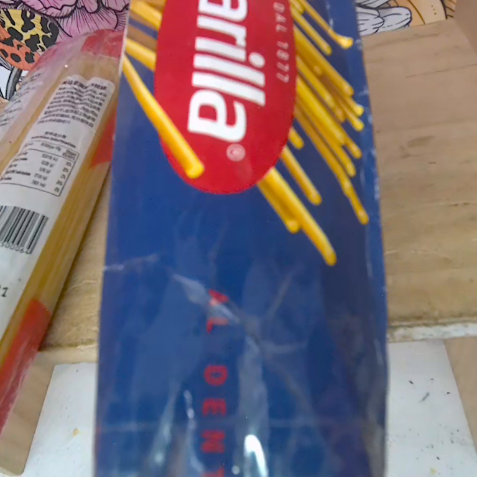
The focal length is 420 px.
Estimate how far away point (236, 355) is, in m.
0.061
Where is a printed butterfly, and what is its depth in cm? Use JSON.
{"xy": [16, 30], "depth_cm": 47.4}
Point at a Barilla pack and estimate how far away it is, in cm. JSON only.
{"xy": [244, 305], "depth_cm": 6.5}
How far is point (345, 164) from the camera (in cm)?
8.3
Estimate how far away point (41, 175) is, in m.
0.200
